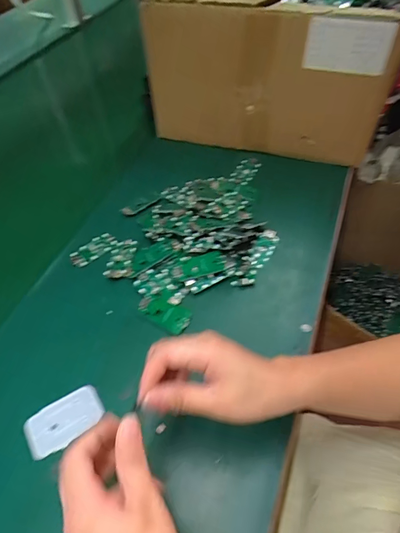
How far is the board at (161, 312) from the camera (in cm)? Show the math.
Opposite edges: (142, 298), (185, 330)
True size ~ 6.2 cm
Size in the image = sqrt((185 - 142)**2 + (330 - 298)**2) = 54 px
Focal length ~ 370 px
Distance from the camera = focal length * true size / size in the image = 370 * 6.2 / 54 = 42.5 cm
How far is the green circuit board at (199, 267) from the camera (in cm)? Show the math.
Opposite edges: (180, 270), (223, 260)
True size ~ 5.4 cm
Size in the image = sqrt((223 - 180)**2 + (270 - 260)**2) = 44 px
Distance from the camera = focal length * true size / size in the image = 370 * 5.4 / 44 = 45.4 cm
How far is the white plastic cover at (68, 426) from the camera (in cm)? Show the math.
Opposite edges: (27, 442), (102, 402)
True size ~ 8.3 cm
Size in the image = sqrt((102 - 27)**2 + (442 - 402)**2) = 85 px
Distance from the camera = focal length * true size / size in the image = 370 * 8.3 / 85 = 36.1 cm
